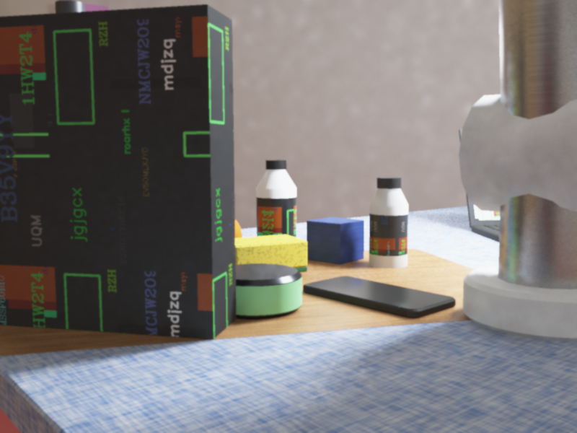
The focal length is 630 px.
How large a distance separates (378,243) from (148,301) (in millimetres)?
356

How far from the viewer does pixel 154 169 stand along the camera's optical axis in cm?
48.0

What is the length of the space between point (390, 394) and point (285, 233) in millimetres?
521

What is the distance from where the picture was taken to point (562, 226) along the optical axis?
0.492 m

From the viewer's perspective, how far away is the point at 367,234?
1.065 meters

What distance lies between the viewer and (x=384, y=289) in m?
0.619

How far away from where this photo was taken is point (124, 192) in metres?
0.488

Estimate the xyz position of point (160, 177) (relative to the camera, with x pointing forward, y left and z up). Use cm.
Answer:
(47.9, 9.8, 3.0)

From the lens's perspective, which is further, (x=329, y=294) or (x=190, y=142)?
(x=329, y=294)

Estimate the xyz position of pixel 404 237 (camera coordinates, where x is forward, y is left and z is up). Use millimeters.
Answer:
(770, -142, -25)

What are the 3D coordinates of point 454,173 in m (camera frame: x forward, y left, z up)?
(2.873, -0.763, 0.197)

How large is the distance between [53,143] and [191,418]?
26.4 cm

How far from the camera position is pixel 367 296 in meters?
0.587

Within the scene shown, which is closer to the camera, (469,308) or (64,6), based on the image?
(469,308)

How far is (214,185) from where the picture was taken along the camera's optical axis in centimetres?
47.9

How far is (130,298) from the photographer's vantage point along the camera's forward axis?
49.6cm

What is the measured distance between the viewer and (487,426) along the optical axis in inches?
13.12

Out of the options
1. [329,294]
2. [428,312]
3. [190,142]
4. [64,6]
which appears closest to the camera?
[190,142]

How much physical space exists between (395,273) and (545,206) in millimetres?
267

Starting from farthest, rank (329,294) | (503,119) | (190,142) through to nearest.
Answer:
(329,294), (503,119), (190,142)

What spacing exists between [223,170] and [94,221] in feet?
0.360

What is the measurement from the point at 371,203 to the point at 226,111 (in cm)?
32.2
